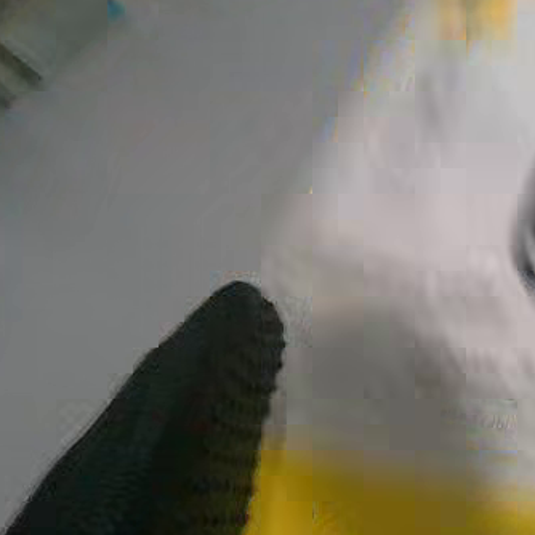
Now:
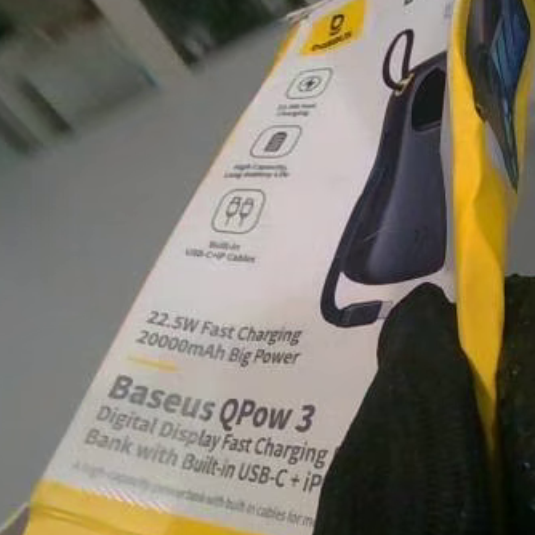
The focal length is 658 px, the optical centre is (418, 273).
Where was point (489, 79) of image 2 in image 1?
on the gripper
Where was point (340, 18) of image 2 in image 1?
moved
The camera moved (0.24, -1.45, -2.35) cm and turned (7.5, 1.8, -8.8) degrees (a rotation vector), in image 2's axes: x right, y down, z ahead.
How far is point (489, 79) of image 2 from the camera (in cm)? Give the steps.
Match in image 1: it moves with the camera, so can't triangulate
Depth ≈ 10.5 cm
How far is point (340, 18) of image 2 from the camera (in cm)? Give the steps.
Match in image 1: it moved, so can't triangulate
Depth ≈ 18.8 cm
